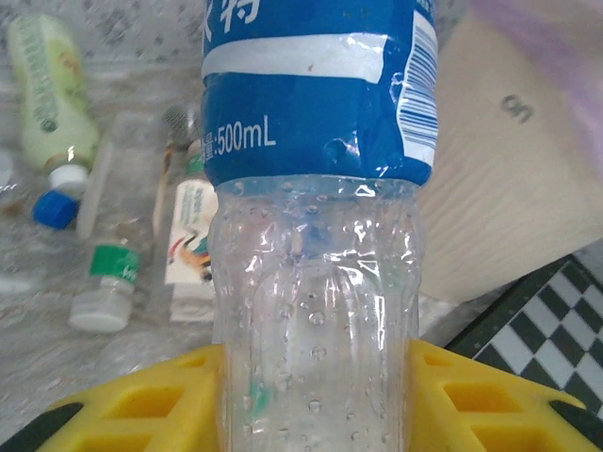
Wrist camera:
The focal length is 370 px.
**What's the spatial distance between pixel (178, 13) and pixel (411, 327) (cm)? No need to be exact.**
56 cm

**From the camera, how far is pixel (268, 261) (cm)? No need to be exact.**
7 cm

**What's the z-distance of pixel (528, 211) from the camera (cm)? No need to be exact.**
29 cm

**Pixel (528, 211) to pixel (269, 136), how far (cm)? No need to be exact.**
29 cm

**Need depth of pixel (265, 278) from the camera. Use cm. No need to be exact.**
7 cm

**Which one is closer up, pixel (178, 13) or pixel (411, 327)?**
Pixel (411, 327)

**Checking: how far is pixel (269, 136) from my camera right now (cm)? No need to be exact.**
7 cm

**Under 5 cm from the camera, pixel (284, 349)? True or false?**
False

